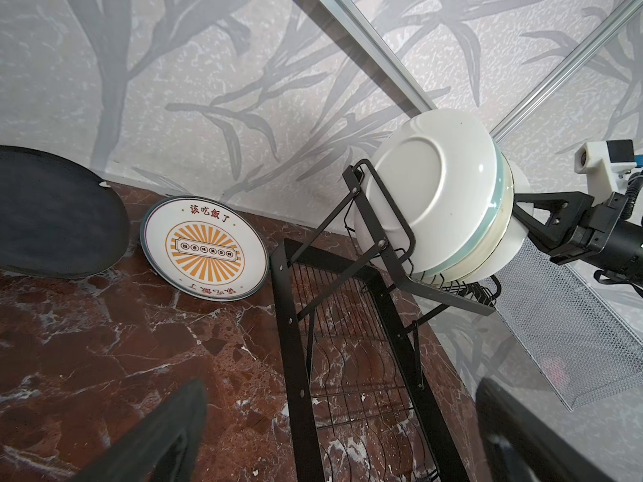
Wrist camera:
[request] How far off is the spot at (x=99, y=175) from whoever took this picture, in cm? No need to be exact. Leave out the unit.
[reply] 46
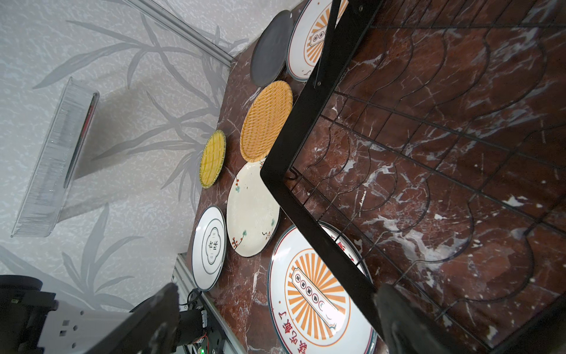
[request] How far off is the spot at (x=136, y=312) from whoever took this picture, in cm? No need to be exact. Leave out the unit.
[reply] 7
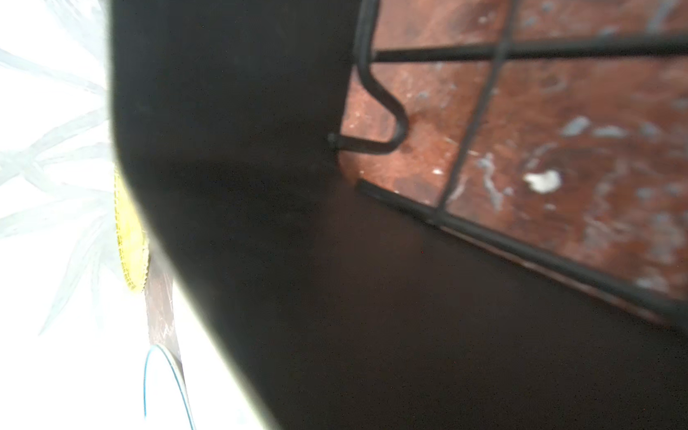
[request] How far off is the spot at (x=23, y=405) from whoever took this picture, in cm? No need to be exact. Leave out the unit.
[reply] 37
